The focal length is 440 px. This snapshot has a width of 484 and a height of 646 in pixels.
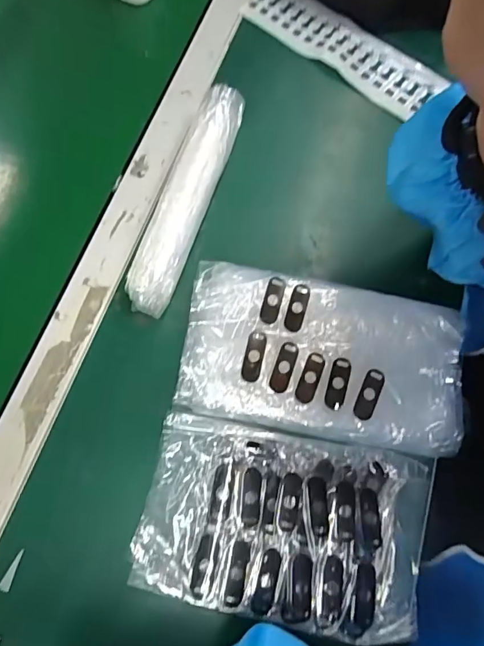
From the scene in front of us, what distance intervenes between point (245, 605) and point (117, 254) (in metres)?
0.30

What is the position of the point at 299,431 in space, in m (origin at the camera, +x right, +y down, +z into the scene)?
(0.043, 0.083, 0.348)

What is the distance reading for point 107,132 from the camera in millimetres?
643

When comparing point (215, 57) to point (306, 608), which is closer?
point (306, 608)

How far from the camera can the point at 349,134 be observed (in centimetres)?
46.5

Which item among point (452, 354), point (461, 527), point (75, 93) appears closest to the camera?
point (452, 354)

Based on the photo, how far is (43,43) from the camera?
0.53 m

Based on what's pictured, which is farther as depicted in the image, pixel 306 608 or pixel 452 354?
pixel 452 354

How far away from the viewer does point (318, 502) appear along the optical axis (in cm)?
33.6

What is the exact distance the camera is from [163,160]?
43.9 centimetres

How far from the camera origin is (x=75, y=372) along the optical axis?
36.5 centimetres

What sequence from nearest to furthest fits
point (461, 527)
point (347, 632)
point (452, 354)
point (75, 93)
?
1. point (347, 632)
2. point (452, 354)
3. point (461, 527)
4. point (75, 93)

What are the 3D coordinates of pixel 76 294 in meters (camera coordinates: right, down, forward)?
(-0.148, -0.025, 0.385)

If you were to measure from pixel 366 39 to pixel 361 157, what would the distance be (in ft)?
0.52

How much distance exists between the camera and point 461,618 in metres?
0.34

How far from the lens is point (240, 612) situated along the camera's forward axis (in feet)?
1.03

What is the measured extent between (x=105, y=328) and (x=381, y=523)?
264mm

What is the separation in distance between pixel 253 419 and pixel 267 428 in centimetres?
1.3

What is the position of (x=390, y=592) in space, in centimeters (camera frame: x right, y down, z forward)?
(10.5, 19.2, 32.9)

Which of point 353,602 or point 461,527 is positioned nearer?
point 353,602

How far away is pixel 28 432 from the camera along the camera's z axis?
34.8cm

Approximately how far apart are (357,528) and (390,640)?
7.1 centimetres

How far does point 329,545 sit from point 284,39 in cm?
51.9
